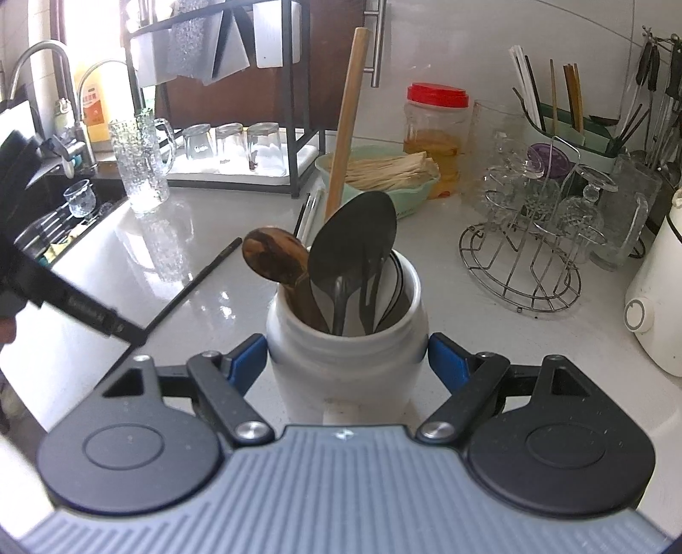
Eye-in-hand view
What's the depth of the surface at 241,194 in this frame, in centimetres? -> Somewhere near 47.7 cm.
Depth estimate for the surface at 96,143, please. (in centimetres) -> 68.1 cm, roughly.
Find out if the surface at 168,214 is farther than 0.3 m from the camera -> yes
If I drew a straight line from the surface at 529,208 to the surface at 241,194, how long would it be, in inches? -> Estimated: 16.4 in.
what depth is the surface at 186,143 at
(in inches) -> 20.0 in.
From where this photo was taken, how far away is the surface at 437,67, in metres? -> Roughly 0.430 m.
